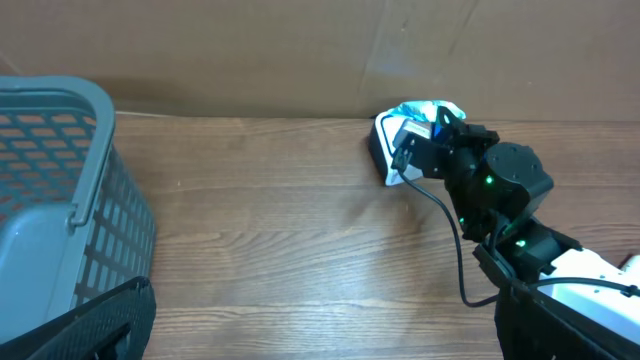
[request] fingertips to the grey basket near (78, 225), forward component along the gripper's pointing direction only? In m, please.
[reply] 0.176 m
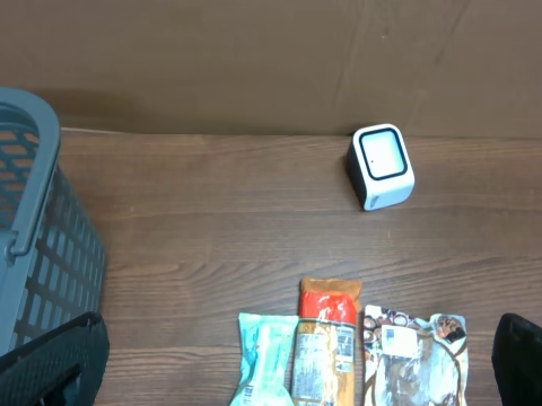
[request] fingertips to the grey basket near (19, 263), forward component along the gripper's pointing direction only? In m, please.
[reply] 0.175 m
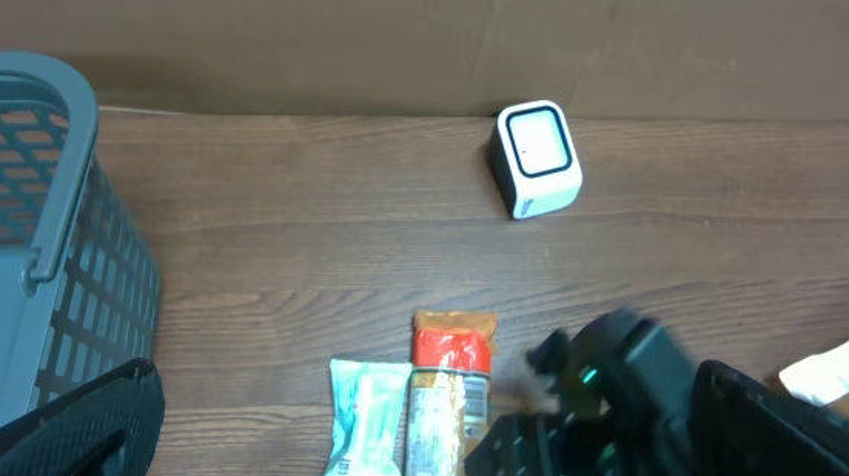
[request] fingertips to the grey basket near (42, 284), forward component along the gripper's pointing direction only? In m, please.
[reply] 0.177 m
